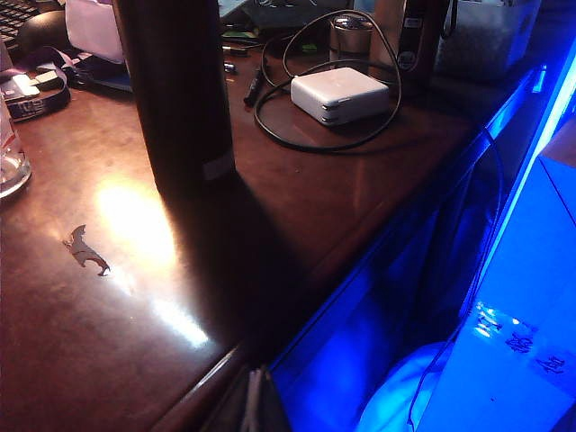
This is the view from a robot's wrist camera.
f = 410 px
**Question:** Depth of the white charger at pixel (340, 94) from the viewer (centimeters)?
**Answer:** About 40.7 cm.

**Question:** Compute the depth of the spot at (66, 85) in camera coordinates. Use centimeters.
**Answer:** The spot at (66, 85) sits about 48.0 cm away.

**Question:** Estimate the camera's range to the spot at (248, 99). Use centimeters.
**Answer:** Depth: 46.0 cm.

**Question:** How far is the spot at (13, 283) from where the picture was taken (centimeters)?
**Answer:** 24.8 cm.

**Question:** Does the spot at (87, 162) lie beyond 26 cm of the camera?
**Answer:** yep

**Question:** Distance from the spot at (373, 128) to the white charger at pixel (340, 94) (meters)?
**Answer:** Roughly 0.047 m.

